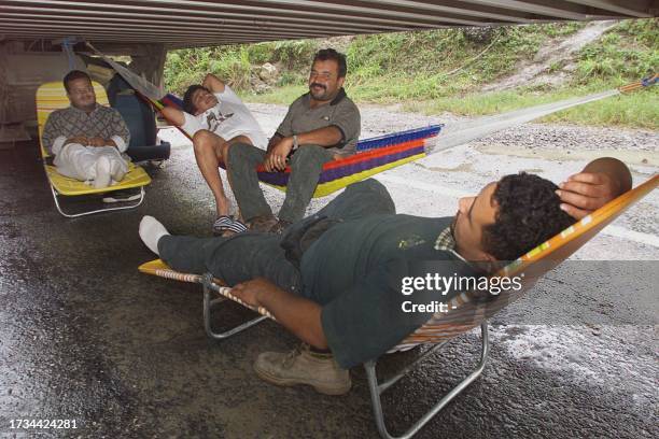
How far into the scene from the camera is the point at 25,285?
8.08ft

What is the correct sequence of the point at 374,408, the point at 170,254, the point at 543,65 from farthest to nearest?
the point at 543,65 > the point at 170,254 > the point at 374,408

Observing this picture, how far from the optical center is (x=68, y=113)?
3863 millimetres

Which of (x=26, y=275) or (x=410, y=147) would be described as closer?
(x=26, y=275)

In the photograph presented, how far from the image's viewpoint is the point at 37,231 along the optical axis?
3191 millimetres

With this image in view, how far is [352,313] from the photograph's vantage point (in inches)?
51.6

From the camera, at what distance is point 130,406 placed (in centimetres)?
167

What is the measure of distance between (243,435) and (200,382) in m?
0.32

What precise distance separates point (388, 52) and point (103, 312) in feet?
34.1

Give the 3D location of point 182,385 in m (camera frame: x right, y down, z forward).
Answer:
(-0.54, 0.61, 1.78)

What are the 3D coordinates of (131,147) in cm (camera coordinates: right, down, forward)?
(-178, -64, 439)

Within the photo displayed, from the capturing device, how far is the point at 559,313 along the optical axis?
2336mm

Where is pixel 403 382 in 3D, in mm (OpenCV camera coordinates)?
(280, 619, 1851)

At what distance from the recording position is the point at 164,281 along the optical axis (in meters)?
2.58

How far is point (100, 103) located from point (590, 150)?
4976mm

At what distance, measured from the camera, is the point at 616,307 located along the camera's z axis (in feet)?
7.82

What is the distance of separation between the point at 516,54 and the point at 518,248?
368 inches

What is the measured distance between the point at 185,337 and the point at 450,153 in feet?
13.5

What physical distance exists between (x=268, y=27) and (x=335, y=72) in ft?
4.71

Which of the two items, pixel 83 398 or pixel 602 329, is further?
pixel 602 329

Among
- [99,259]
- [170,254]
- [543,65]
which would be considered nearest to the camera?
[170,254]

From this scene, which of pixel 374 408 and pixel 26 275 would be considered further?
pixel 26 275

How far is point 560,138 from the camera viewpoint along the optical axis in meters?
5.86
